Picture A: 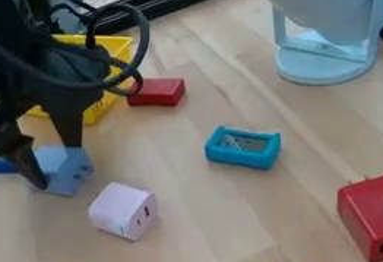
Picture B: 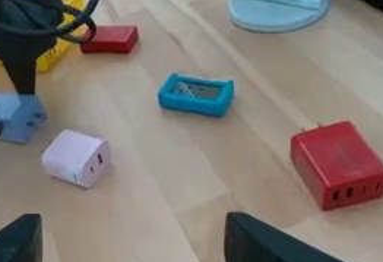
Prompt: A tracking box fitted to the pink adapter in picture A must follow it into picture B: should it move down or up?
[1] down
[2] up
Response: [2]

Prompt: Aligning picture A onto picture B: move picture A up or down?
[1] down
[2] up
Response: [2]

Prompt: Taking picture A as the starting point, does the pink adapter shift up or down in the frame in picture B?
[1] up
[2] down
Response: [1]

